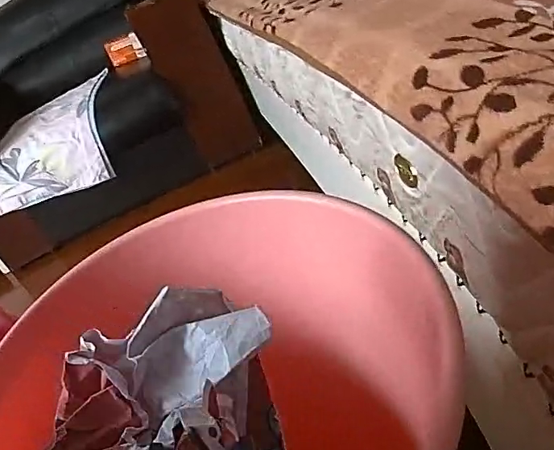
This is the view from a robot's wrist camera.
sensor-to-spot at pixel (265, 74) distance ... 101.4 cm
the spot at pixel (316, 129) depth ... 78.1 cm
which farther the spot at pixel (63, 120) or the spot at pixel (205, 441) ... The spot at pixel (63, 120)
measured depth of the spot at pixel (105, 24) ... 158.4 cm
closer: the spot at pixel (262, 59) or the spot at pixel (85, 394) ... The spot at pixel (85, 394)
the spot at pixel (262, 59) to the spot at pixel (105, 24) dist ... 91.2 cm
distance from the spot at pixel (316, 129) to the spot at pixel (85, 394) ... 68.5 cm
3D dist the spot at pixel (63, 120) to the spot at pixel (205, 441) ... 136.8 cm
